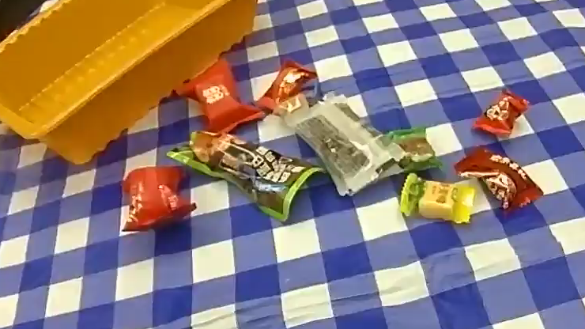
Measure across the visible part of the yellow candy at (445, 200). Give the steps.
Physical span ≈ 4.8 cm
Edge pixels: (400, 194), (475, 204)
Span in pixels = √((475 − 400)² + (204 − 194)²) = 76 px
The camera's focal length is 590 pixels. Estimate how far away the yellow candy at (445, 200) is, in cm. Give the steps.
Distance = focal length × physical span ÷ span in pixels = 590 × 4.8 ÷ 76 = 37.3 cm
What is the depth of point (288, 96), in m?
0.450
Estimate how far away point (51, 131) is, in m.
0.399
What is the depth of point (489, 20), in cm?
49.6
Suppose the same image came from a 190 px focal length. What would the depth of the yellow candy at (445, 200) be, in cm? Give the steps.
Distance = focal length × physical span ÷ span in pixels = 190 × 4.8 ÷ 76 = 12.0 cm
